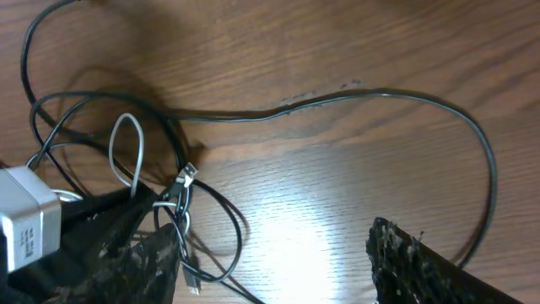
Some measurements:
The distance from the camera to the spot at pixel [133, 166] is 30.3 centimeters.
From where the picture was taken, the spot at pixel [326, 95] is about 24.3 centimeters away.
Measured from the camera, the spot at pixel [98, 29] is 27.6 centimeters away.
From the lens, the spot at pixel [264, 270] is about 29.5 centimeters away.
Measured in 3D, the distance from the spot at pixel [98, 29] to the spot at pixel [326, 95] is 23.9 centimeters.
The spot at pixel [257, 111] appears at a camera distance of 25.9 centimeters.
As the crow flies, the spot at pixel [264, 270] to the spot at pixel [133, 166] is 18.4 centimeters.
